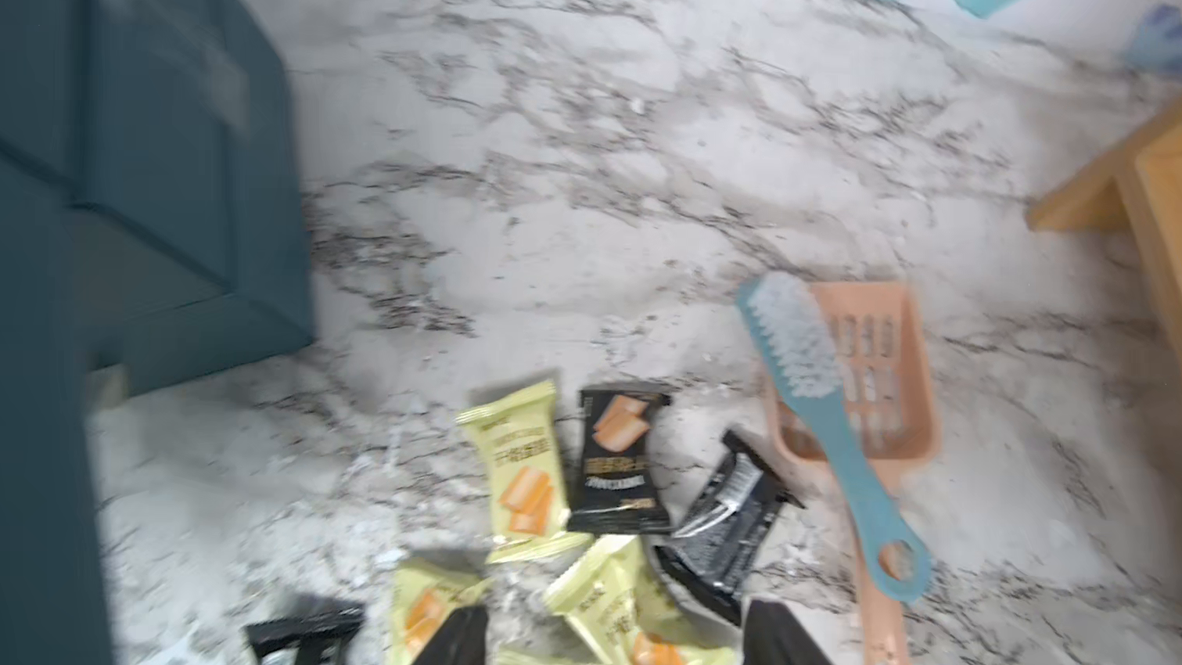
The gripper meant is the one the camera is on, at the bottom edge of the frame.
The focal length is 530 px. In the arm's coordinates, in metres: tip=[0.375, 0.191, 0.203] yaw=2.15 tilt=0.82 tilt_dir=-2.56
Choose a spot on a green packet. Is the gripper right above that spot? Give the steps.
Green packet: at (612, 600)
Spot straight below the gripper: (605, 585)
Offset right in the image ≈ 0.003 m
Offset up in the image ≈ -0.007 m
Image right, in the arm's axes = (cos(yaw), sin(yaw)) = (cos(2.15), sin(2.15)) = (-0.547, 0.837)
Image up, in the arm's axes = (-sin(yaw), cos(yaw)) = (-0.837, -0.547)
Move = offset right × image right + offset up × image up = 0.003 × (-0.547, 0.837) + (-0.007) × (-0.837, -0.547) = (0.004, 0.006) m
Target = tip + move = (0.375, 0.191) + (0.004, 0.006) = (0.379, 0.197) m
Length of the move = √(0.004² + 0.006²) = 0.007 m
Lined up (within 0.02 m)? 0.007 < 0.02, so yes
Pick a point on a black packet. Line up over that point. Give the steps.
Black packet: at (705, 557)
Spot straight below the gripper: (605, 585)
Offset right in the image ≈ 0.050 m
Offset up in the image ≈ 0.013 m
Image right, in the arm's axes = (cos(yaw), sin(yaw)) = (cos(2.15), sin(2.15)) = (-0.547, 0.837)
Image up, in the arm's axes = (-sin(yaw), cos(yaw)) = (-0.837, -0.547)
Move = offset right × image right + offset up × image up = 0.050 × (-0.547, 0.837) + 0.013 × (-0.837, -0.547) = (-0.038, 0.035) m
Target = tip + move = (0.375, 0.191) + (-0.038, 0.035) = (0.337, 0.226) m
Length of the move = √((-0.038)² + 0.035²) = 0.052 m
Lined up before the move (within 0.02 m)? 0.052 ≥ 0.02, so no
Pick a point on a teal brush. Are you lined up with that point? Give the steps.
Teal brush: at (779, 307)
Spot straight below the gripper: (605, 585)
Offset right in the image ≈ 0.093 m
Offset up in the image ≈ 0.129 m
Image right, in the arm's axes = (cos(yaw), sin(yaw)) = (cos(2.15), sin(2.15)) = (-0.547, 0.837)
Image up, in the arm's axes = (-sin(yaw), cos(yaw)) = (-0.837, -0.547)
Move = offset right × image right + offset up × image up = 0.093 × (-0.547, 0.837) + 0.129 × (-0.837, -0.547) = (-0.159, 0.007) m
Target = tip + move = (0.375, 0.191) + (-0.159, 0.007) = (0.216, 0.198) m
Length of the move = √((-0.159)² + 0.007²) = 0.159 m
Lined up (within 0.02 m)? 0.159 ≥ 0.02, so no
